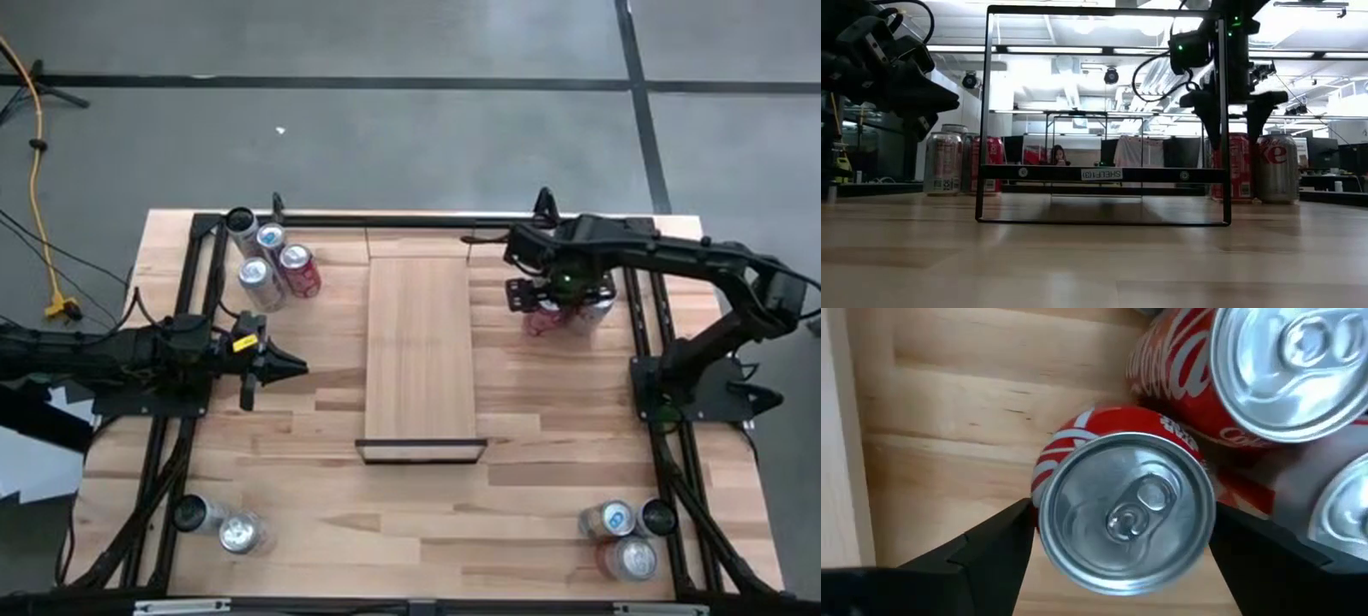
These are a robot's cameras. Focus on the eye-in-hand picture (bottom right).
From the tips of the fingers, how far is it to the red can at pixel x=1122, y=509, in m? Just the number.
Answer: 0.024
